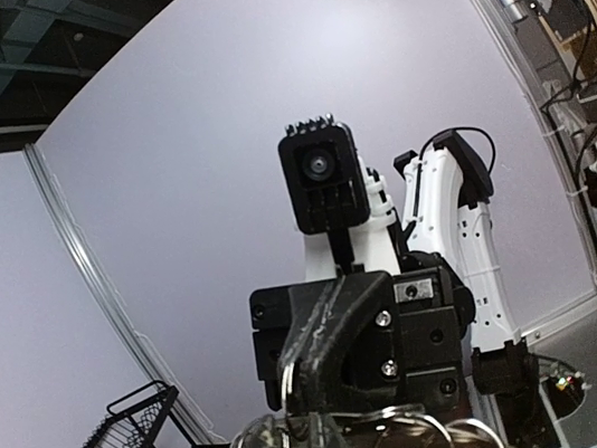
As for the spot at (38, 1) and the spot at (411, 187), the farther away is the spot at (38, 1).
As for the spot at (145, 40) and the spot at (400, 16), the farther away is the spot at (145, 40).
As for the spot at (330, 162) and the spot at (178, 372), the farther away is the spot at (178, 372).
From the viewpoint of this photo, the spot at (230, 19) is 64.8 centimeters away.
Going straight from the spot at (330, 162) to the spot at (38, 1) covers 266.4 centimeters.
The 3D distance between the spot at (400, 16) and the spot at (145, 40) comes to 52.1 centimeters.
